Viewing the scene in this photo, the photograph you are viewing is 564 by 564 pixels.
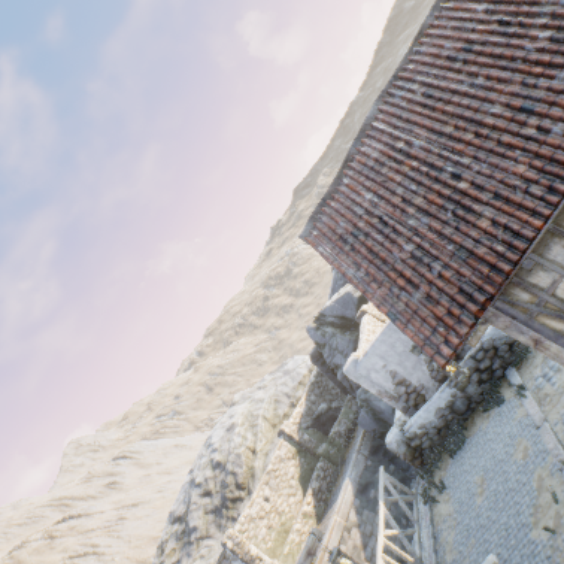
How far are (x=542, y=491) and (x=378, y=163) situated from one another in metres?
6.57

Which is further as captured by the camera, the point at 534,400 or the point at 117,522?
the point at 117,522

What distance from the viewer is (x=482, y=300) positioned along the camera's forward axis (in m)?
7.43

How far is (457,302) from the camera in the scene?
7759 millimetres

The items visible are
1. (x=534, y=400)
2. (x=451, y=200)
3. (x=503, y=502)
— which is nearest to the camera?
(x=451, y=200)

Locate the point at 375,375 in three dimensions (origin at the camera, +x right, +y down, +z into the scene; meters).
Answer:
(2.68, 2.62, 15.40)

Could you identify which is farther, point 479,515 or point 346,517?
point 346,517

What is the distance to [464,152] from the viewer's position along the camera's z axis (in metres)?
8.11

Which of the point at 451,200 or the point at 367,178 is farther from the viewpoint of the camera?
the point at 367,178

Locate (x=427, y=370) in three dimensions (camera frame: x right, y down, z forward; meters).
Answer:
(4.05, 2.36, 14.84)

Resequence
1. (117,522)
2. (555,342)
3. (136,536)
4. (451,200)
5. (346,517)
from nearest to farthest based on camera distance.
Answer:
(555,342) < (451,200) < (346,517) < (136,536) < (117,522)

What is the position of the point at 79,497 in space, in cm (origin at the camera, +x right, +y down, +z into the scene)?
(-3341, 3429, 8076)

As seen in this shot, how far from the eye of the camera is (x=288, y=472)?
25282mm

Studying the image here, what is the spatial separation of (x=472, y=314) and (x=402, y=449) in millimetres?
8919

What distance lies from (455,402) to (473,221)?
798cm

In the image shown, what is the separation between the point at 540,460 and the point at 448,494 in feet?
11.4

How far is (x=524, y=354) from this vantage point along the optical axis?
13.1 m

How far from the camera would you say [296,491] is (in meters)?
24.8

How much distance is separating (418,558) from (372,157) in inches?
358

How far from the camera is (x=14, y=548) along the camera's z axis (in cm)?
6562

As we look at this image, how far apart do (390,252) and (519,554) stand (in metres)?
5.50

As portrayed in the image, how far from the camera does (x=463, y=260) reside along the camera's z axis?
25.6 feet

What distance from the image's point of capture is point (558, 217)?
23.3ft
